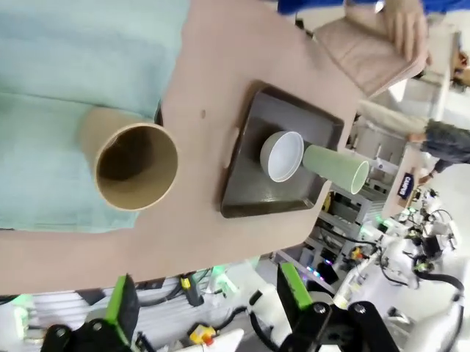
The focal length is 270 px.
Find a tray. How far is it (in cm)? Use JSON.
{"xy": [250, 194], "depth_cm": 61.6}
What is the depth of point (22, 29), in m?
0.212
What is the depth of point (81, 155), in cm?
33.9
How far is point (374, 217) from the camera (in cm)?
211.8
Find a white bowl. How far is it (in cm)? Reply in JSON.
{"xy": [281, 154], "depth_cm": 59.3}
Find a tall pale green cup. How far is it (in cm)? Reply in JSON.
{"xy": [348, 171], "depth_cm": 57.9}
